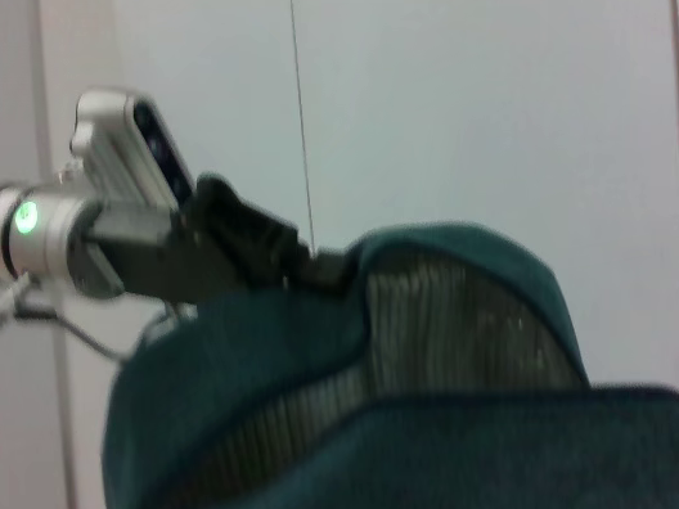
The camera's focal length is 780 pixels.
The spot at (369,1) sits twenty-six inches from the camera.
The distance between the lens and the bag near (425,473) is ten inches.
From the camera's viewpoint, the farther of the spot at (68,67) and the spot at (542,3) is the spot at (68,67).
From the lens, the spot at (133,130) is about nineteen inches away.
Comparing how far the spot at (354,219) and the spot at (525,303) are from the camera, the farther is the spot at (354,219).
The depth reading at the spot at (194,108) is thirty-five inches.
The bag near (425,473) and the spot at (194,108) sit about twenty-eight inches from each other.
